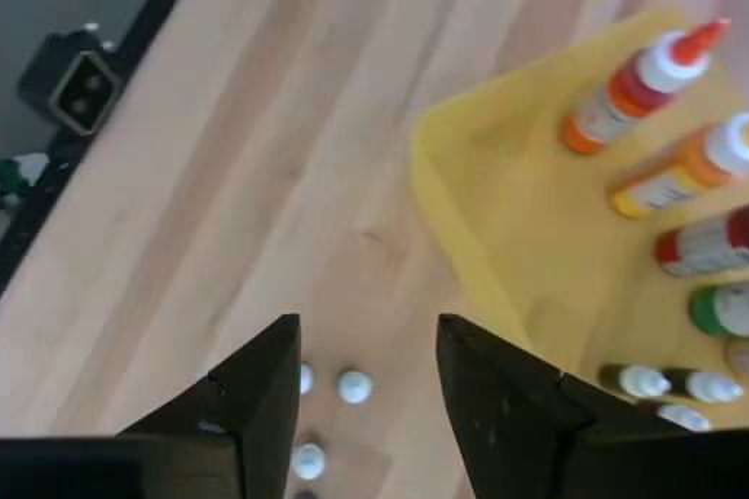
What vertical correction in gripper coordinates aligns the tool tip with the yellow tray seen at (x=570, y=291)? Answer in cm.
In the gripper's own frame, the vertical correction needed to align with the yellow tray seen at (x=570, y=291) is 7.6 centimetres down.
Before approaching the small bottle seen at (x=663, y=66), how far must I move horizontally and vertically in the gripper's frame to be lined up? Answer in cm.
It's 16.5 centimetres to the right and 6.4 centimetres up.
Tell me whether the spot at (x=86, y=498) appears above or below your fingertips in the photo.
In the photo, the spot at (x=86, y=498) is below the fingertips.
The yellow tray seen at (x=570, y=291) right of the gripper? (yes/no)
yes
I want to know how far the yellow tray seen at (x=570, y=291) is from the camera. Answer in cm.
Looks like 31.6 centimetres.
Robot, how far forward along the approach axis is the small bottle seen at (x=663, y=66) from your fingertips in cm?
17.2 centimetres along the approach axis.
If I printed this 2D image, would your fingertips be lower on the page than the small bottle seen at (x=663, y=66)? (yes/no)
Yes.
